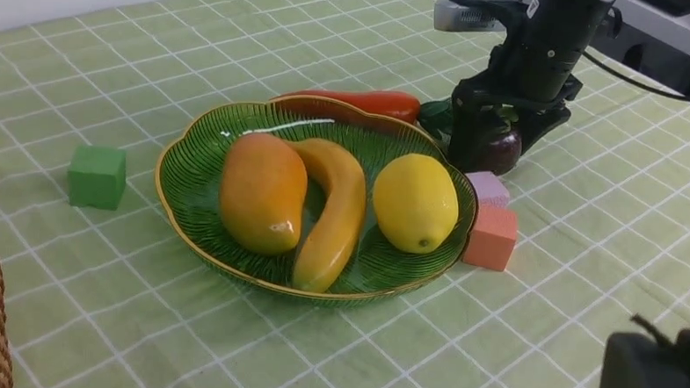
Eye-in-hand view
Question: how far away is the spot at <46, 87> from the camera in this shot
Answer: 72.6 cm.

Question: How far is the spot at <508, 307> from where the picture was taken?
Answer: 60.6 cm.

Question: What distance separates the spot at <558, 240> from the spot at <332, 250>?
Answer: 22.0 cm.

